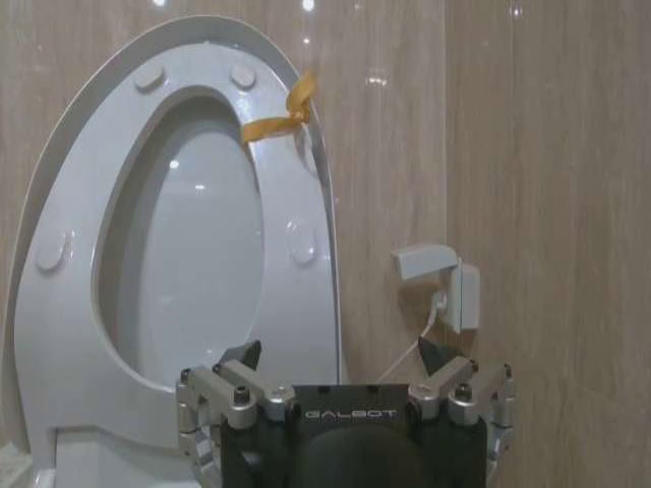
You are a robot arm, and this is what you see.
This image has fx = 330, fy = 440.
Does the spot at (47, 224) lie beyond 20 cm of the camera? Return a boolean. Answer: true
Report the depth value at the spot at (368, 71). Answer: approx. 73.5 cm
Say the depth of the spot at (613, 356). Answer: approx. 32.7 cm
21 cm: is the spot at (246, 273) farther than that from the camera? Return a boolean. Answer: true
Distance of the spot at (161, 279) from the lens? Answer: approx. 45.0 cm
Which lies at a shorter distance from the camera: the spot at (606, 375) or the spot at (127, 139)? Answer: the spot at (606, 375)
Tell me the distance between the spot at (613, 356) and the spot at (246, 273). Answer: approx. 42.3 cm
